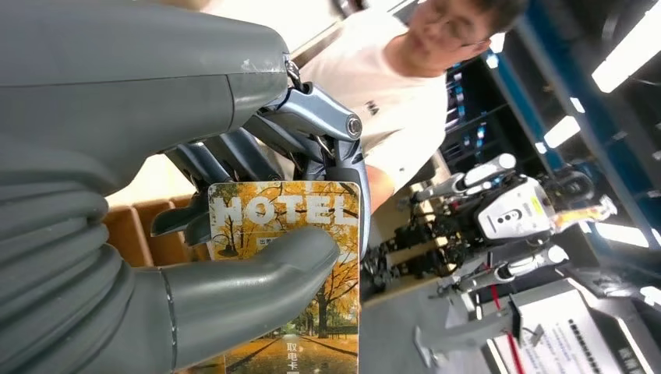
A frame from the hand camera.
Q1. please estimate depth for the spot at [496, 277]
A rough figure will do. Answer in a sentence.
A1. From the lens, the spot at [496, 277] is about 6 feet away.

